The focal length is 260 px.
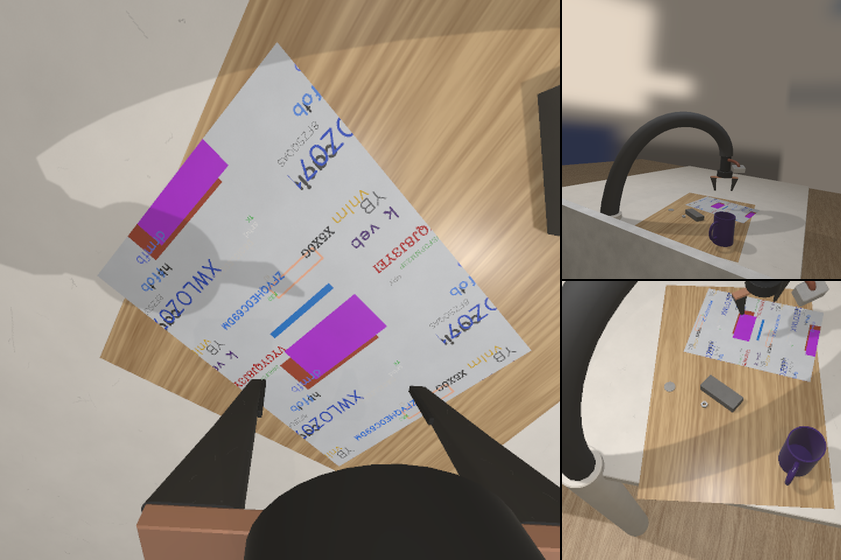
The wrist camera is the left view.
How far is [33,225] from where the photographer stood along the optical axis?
204 millimetres

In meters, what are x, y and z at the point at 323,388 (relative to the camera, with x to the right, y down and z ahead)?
(0.042, 0.101, 0.240)

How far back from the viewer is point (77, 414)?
271 millimetres

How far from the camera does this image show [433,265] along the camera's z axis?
0.637ft

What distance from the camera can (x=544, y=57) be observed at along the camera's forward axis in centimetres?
14.9

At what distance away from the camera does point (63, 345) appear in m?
0.242

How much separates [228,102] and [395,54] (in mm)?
105

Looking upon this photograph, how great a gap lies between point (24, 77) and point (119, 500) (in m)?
0.420

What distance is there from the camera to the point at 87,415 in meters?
0.270

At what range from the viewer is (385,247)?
0.630ft

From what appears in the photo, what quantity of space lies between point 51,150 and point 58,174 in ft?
0.052

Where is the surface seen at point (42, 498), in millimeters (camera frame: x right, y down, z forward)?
(-288, 267, 323)

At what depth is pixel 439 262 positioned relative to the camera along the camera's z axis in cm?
19.3

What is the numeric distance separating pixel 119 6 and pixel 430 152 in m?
0.208

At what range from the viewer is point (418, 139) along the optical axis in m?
0.167

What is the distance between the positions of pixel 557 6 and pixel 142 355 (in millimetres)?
367

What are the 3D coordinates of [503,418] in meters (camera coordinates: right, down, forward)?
(0.210, 0.129, 0.240)

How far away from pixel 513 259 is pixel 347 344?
0.453 ft
